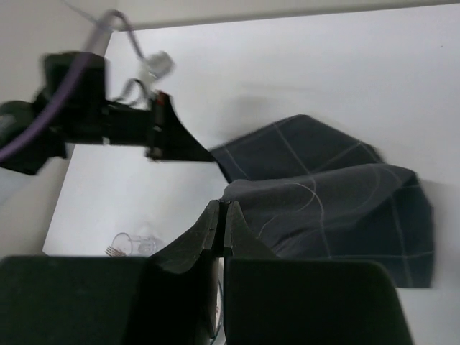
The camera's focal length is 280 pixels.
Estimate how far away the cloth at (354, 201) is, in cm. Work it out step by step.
Real size ≈ 32.6 cm
Opposite edges: (221, 169), (432, 220)
Apparent size = √((432 - 221)² + (220 - 169)²) = 217 px
Distance = focal length · real size / apparent size = 280 · 32.6 / 217 = 42.1 cm
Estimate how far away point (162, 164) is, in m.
0.643
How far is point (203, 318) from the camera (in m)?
0.065
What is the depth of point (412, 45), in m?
0.424
